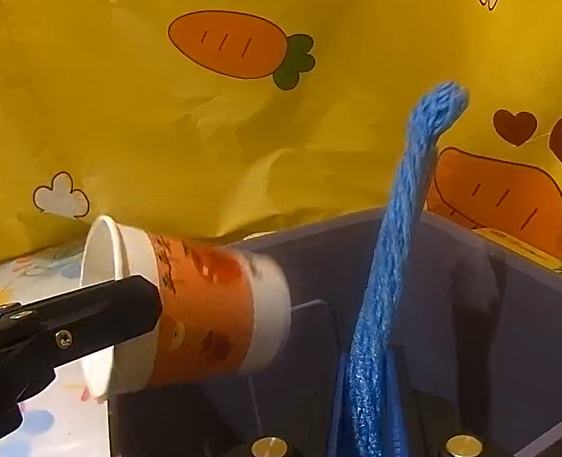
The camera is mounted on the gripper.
Relative to the camera, pixel 522,425 sits at a depth of 24.1 centimetres.
The segment joining pixel 174,212 and pixel 557,39 has a length of 43.5 centimetres.
The distance from the camera to pixel 392,206 is 14.4 centimetres.
In this photo, of pixel 557,39 and pixel 85,45, the one closer to the camera is pixel 557,39.
In camera coordinates, pixel 174,212 has a depth of 52.2 centimetres.
Measured point to point, pixel 522,425 and pixel 392,206 are 20.7 centimetres apart.
